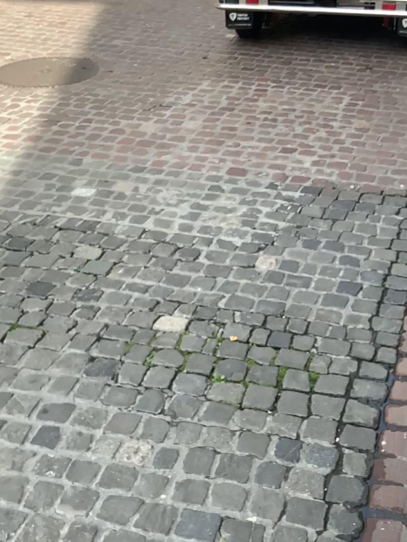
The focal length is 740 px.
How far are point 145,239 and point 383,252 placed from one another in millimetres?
1003

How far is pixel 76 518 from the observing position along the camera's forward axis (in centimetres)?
184

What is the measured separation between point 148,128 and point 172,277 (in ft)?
5.62

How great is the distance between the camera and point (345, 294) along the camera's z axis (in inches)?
109

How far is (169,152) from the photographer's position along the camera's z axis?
4.03m

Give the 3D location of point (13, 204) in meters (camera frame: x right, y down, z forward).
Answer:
(-0.88, -0.31, 3.51)

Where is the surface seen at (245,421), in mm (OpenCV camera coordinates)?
(122, 445, 2154)

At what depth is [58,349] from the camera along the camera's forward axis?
97.7 inches

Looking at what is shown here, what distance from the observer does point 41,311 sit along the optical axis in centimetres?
269

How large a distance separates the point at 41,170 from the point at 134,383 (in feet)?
6.20

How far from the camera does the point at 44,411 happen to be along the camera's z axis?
220cm

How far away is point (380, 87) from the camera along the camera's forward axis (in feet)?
16.3

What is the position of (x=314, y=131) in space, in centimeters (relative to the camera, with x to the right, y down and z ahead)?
(63, -79, 425)

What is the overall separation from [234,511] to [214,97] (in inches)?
134

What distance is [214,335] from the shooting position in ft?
8.34

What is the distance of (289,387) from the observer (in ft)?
7.51

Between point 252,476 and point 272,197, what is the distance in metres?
1.82
